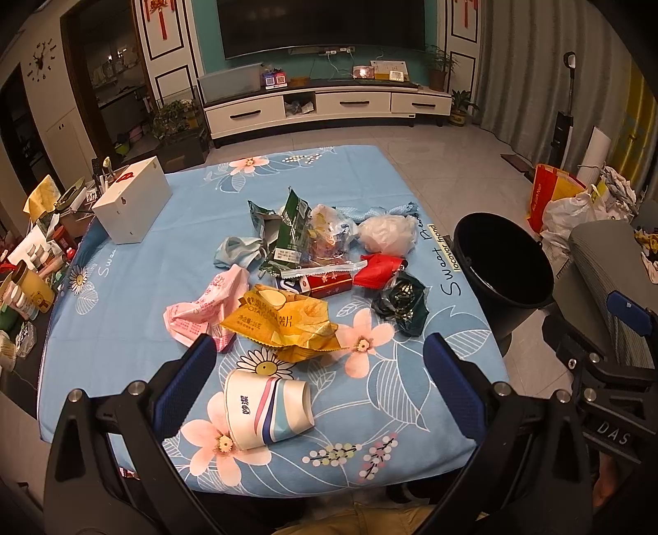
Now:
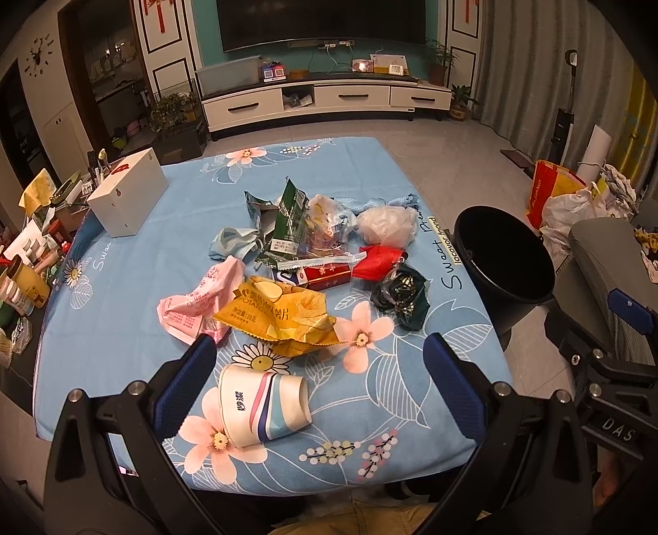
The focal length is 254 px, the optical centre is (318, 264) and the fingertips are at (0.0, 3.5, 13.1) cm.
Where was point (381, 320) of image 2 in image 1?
[381, 327]
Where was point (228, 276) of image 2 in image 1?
[232, 284]
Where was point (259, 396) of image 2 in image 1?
[264, 400]
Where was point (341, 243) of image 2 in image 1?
[343, 252]
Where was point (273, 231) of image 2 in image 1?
[276, 240]
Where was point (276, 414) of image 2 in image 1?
[280, 417]
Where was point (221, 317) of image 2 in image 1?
[227, 324]
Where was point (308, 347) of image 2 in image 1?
[310, 353]
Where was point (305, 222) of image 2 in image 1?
[308, 232]
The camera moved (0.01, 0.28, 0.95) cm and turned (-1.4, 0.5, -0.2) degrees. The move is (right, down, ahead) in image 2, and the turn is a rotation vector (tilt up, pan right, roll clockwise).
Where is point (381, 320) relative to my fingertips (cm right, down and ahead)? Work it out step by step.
In image 1: (381, 327)
Lens distortion: small
Without the rotation = (381, 327) rotated by (1.4, -0.5, 0.2) degrees = (378, 321)
Shift in x = 378 − 381 = -3 px, too small to triangulate
Depth ≈ 29.5 cm
Right of the camera ≈ 7.6 cm
Down from the camera ≈ 6.8 cm
Offset = (right, down, depth) − fingertips = (7.6, 6.8, 29.5) − (0.0, 3.5, 13.1) = (7.6, 3.3, 16.4) cm
Between the fingers? no
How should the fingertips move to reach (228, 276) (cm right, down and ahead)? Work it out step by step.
In image 1: (232, 284)
Lens distortion: small
Without the rotation = (232, 284) rotated by (1.4, -0.5, 0.2) degrees = (230, 278)
Shift in x = 230 − 228 = 2 px, too small to triangulate
Depth ≈ 29.6 cm
Right of the camera ≈ -11.1 cm
Down from the camera ≈ 1.4 cm
Offset = (right, down, depth) − fingertips = (-11.1, 1.4, 29.6) − (0.0, 3.5, 13.1) = (-11.1, -2.1, 16.5) cm
Between the fingers? no
